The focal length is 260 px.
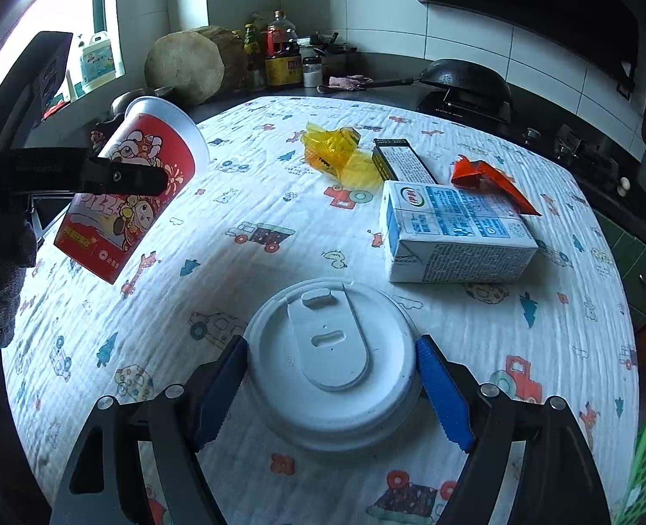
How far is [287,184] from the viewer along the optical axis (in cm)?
26.0

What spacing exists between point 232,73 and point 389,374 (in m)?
0.866

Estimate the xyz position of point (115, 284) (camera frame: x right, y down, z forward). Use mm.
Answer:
(-184, 18, 179)

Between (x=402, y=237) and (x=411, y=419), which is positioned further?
(x=402, y=237)

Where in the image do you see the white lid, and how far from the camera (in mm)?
(331,360), 106 mm

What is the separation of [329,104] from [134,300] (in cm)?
51.3

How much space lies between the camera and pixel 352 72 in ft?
2.843

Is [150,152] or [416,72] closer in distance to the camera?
[150,152]

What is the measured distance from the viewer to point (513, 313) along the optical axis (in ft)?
0.485

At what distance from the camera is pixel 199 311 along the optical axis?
0.530ft

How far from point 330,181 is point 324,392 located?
210 millimetres

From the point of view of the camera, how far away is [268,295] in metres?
0.169

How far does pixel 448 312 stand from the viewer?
153 mm

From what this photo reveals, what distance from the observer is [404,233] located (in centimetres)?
14.4

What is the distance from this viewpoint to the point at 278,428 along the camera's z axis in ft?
0.310

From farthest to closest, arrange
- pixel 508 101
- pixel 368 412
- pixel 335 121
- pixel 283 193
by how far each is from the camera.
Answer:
pixel 508 101, pixel 335 121, pixel 283 193, pixel 368 412

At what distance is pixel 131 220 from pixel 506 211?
0.835ft

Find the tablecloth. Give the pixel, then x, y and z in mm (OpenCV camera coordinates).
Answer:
(288, 201), at (-32, -56, 238)

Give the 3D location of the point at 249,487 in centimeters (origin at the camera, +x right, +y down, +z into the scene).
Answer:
(-3.7, 10.9, 8.9)
